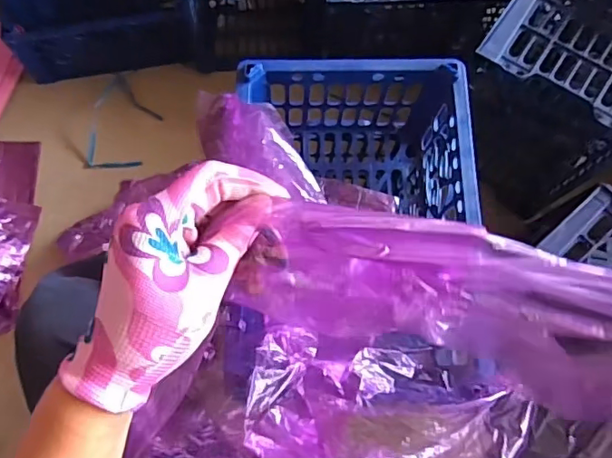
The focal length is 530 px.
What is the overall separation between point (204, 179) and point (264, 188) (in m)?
0.033

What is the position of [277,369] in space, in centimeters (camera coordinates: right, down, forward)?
(-2.5, 11.4, 43.7)

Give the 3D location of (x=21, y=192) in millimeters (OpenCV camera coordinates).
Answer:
(-558, -72, 994)

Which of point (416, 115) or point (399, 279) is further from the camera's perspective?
point (416, 115)

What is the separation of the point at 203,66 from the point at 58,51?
28.6cm

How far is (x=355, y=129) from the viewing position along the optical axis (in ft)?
2.239

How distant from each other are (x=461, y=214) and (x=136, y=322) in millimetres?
373

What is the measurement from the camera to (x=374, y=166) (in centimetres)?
66.3

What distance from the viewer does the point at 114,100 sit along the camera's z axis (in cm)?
100.9

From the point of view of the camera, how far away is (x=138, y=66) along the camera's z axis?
1.026 m

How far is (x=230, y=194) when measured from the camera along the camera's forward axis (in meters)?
0.265

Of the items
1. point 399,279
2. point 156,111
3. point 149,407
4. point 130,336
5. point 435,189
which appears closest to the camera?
point 130,336

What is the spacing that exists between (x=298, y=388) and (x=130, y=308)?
22.0 centimetres

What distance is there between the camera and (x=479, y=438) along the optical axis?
1.443 feet

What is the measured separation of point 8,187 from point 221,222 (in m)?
0.910

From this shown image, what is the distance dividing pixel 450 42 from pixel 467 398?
748 mm

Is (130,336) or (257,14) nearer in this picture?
(130,336)

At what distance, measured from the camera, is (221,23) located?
3.593ft

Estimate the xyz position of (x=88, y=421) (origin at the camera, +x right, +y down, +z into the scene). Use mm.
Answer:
(-108, 95, 256)

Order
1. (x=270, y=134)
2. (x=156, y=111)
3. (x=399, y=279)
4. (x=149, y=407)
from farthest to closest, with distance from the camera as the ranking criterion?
(x=156, y=111) > (x=270, y=134) > (x=149, y=407) > (x=399, y=279)

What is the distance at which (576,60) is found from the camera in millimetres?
729

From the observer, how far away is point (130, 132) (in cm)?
103.9
